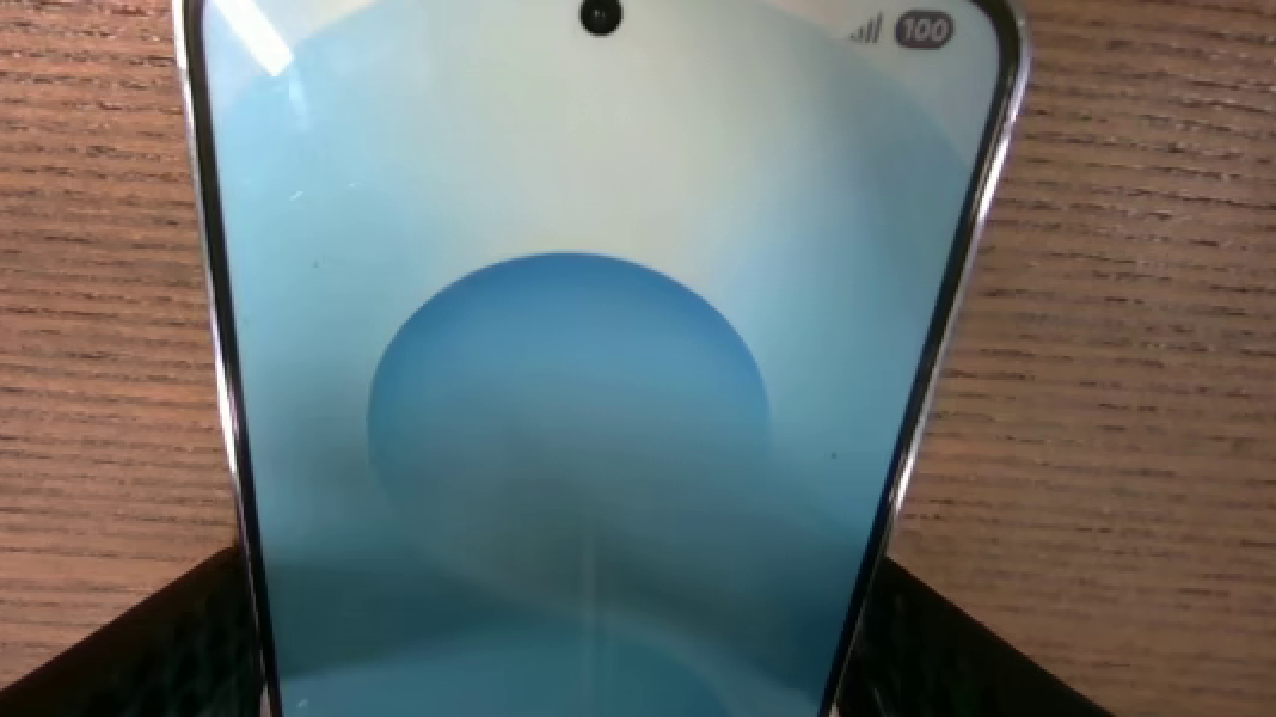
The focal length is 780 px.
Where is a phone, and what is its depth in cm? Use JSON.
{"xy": [596, 163], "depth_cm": 6.6}
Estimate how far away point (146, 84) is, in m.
0.075
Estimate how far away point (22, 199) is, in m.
0.080
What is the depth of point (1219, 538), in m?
0.097
